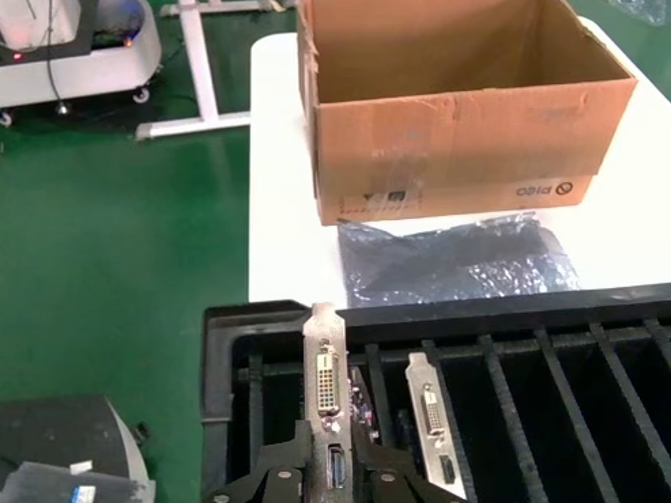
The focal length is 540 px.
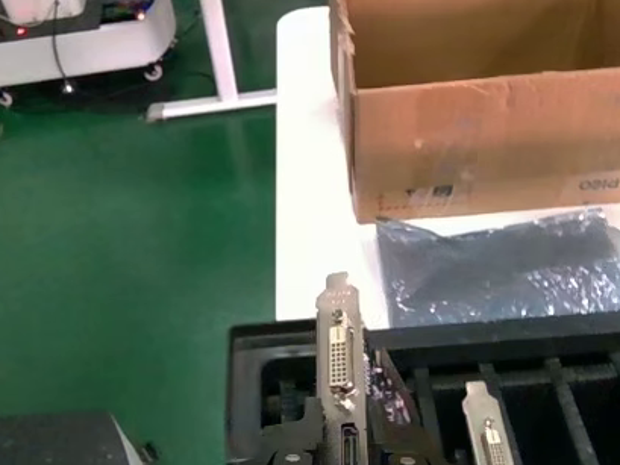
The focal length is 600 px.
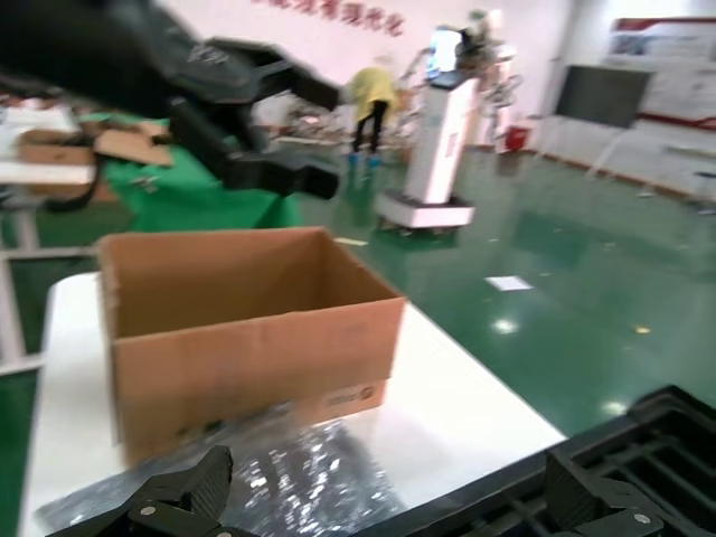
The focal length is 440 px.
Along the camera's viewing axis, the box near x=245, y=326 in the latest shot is 0.427 m out.
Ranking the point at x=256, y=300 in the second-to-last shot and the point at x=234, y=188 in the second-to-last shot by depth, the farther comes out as the point at x=234, y=188 in the second-to-last shot.
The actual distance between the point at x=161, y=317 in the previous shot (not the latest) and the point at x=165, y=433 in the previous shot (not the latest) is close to 0.288 m.
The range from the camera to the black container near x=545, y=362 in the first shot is 0.369 m.
